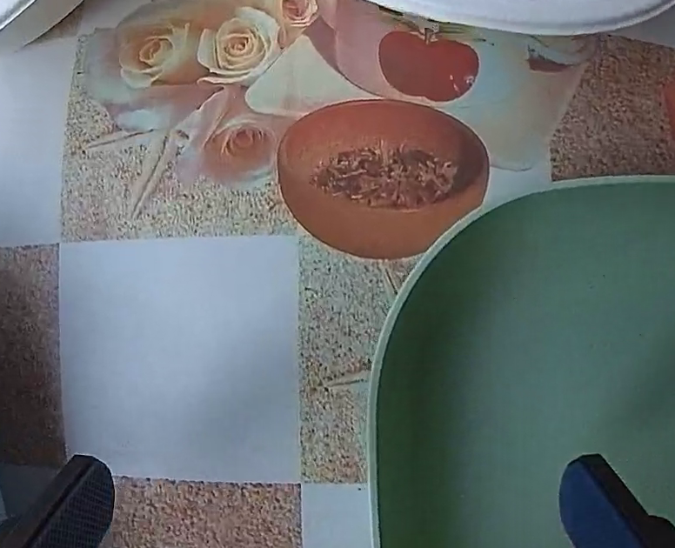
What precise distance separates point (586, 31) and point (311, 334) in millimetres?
121

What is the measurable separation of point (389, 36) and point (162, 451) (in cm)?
16.4

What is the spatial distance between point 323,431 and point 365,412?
15 mm

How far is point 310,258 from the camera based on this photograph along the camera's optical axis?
0.563 feet

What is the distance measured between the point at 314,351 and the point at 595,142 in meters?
0.13

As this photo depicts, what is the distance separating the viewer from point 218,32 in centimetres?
17.7

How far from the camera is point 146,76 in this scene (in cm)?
17.5

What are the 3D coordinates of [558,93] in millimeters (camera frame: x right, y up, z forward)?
(80, 67, 177)

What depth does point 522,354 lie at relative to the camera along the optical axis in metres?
0.17

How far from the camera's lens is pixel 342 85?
6.89 inches

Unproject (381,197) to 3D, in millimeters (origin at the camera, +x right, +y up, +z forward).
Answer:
(14, 25, 173)

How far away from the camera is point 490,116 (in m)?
0.18

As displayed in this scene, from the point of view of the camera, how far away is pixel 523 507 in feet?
0.54

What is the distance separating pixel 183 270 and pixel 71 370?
5.4cm

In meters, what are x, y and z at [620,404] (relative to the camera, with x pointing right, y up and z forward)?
(0.100, -0.045, 0.167)

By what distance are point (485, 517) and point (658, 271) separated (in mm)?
106

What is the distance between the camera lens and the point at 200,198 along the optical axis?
17.3 centimetres

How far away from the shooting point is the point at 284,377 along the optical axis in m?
0.17
